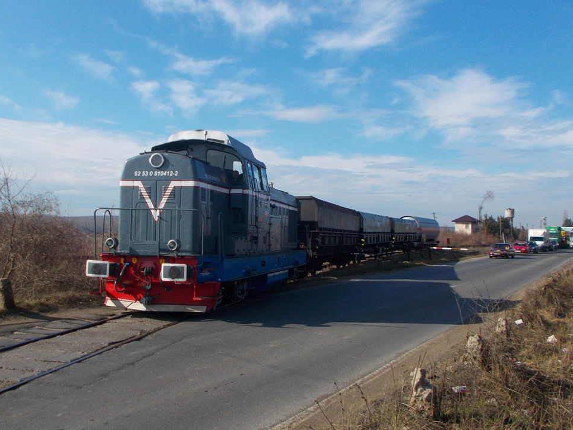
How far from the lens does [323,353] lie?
23.2 feet

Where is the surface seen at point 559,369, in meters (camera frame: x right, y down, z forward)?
(3.32, 1.90, 5.80)

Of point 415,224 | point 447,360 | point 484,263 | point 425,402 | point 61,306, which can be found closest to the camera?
point 425,402

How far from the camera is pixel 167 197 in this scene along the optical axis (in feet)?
30.3

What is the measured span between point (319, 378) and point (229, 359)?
136 centimetres

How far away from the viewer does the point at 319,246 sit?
60.0 ft

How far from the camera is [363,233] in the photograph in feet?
88.3

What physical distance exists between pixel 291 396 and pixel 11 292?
6336 millimetres

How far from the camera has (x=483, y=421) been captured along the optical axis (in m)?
4.10

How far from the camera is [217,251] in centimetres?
982

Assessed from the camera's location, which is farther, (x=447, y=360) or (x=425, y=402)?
(x=447, y=360)

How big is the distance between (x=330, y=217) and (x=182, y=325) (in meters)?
12.6

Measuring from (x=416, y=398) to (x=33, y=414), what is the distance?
3634 mm

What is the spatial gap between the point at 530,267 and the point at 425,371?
2563cm

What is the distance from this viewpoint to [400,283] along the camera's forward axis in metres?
17.6

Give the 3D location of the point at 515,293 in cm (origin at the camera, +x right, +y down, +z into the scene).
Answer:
(711, 245, 1469)

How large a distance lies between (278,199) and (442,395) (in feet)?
31.2

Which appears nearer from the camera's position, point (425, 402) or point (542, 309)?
point (425, 402)

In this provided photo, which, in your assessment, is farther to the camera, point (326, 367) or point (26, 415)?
point (326, 367)

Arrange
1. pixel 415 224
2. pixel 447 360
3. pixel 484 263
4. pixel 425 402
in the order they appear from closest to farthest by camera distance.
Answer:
pixel 425 402, pixel 447 360, pixel 484 263, pixel 415 224

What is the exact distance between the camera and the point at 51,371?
5.41 m

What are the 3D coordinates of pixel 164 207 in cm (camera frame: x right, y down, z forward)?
(-255, -15, 923)

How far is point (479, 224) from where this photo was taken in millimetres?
80619
